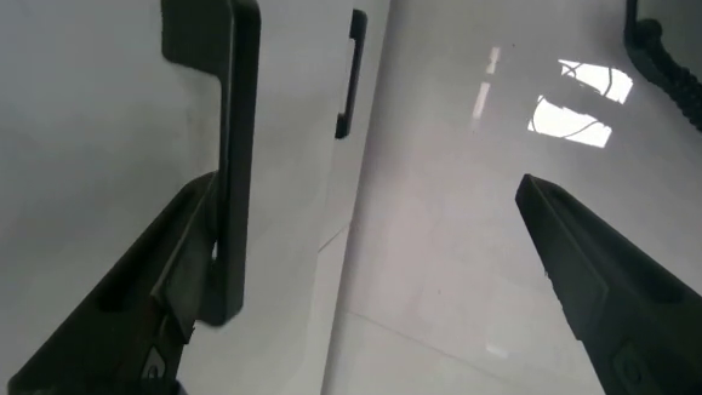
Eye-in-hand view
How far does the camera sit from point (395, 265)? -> 61.0 centimeters
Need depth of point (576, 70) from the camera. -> 44.2 centimeters
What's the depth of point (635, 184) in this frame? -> 45.0 centimeters
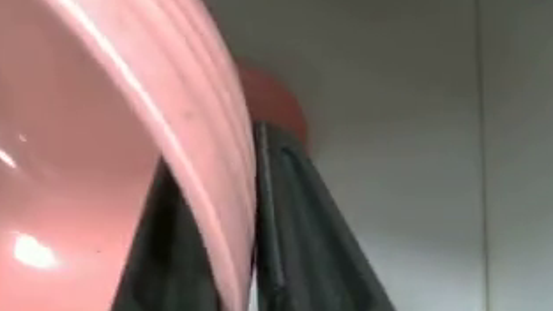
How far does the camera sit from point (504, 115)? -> 41.2 centimeters
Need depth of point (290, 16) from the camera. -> 55.8 centimeters
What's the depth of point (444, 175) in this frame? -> 42.9 centimeters
